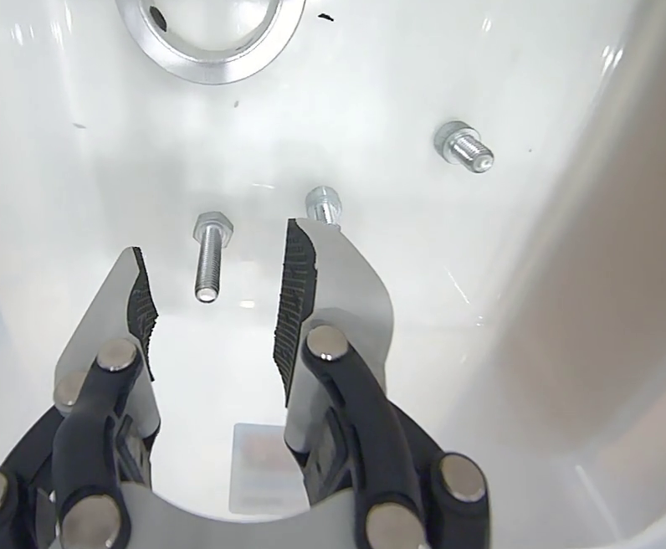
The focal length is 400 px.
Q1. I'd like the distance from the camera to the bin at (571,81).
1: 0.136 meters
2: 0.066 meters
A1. 1

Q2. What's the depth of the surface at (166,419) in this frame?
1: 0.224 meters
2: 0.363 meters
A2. 1

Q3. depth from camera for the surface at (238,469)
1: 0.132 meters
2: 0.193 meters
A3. 1

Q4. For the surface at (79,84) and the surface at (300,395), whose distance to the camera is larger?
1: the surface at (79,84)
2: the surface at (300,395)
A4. 1

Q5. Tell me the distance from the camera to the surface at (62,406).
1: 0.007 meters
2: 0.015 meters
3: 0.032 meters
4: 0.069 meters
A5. 4

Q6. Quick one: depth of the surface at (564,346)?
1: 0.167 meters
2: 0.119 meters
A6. 1

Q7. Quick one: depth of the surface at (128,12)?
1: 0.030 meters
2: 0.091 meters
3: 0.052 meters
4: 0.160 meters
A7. 2

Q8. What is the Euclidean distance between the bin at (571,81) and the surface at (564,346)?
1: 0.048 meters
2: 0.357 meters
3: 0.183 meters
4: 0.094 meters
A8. 4

